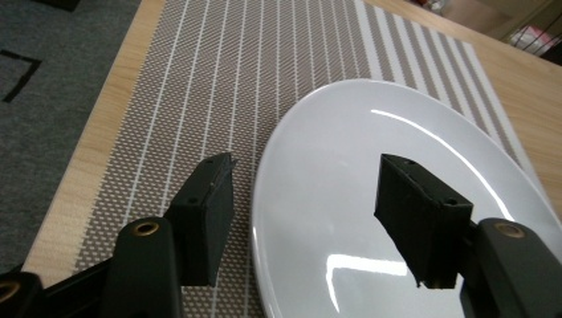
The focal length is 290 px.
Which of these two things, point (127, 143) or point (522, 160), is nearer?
point (127, 143)

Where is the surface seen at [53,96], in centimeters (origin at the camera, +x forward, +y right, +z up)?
(79.5, -63.4, 17.6)

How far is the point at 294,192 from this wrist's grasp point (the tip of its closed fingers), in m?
0.034

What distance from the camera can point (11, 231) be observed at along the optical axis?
623 mm

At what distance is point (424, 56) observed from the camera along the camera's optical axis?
0.264 metres

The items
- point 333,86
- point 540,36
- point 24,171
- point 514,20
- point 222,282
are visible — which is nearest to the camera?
point 222,282

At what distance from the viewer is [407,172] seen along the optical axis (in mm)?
77

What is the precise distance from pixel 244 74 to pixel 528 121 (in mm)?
282

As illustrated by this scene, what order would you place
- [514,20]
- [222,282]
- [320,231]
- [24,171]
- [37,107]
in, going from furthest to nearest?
[514,20] → [37,107] → [24,171] → [320,231] → [222,282]

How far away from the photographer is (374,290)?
0.447 ft

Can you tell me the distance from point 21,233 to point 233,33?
0.737 meters

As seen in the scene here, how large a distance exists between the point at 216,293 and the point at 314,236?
0.052 meters

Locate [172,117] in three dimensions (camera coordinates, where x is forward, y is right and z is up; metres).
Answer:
(0.143, -0.054, 0.021)

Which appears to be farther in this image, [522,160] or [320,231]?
[522,160]

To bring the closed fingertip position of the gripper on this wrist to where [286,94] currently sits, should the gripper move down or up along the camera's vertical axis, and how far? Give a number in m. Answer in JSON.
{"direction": "up", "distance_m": 0.047}

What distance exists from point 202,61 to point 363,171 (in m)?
0.114

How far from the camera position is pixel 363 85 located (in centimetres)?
18.0

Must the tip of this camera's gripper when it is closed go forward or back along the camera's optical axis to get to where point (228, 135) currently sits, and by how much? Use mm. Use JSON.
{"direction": "forward", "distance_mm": 35}

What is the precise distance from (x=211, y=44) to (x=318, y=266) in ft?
0.463

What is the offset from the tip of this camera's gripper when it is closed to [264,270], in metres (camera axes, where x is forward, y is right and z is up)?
(-0.009, -0.016, -0.033)

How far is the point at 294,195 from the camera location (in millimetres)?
145

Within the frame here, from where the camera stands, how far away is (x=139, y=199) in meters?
0.119

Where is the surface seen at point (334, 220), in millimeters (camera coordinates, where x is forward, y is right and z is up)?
(147, 27, -31)

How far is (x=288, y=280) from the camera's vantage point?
0.124 m

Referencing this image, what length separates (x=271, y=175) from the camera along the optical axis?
0.429 feet

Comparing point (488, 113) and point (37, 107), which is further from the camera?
point (37, 107)

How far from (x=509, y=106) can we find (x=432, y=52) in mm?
92
